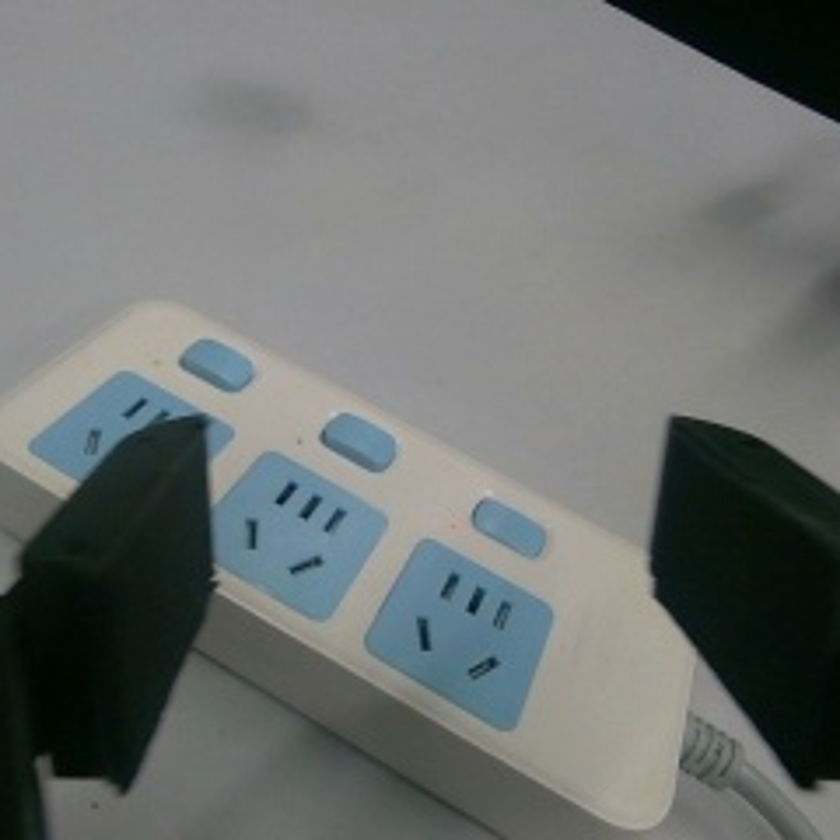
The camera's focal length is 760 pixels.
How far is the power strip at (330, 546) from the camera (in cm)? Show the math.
Physical size ≈ 16.4 cm
Edges: (44, 372), (677, 758)
Size in the image = √((677 - 44)² + (758 - 372)²) = 741 px
Distance = focal length · physical size / size in the image = 760 · 16.4 / 741 = 16.8 cm
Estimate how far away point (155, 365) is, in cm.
19.3
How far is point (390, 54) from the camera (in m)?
0.43
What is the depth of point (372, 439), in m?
0.19
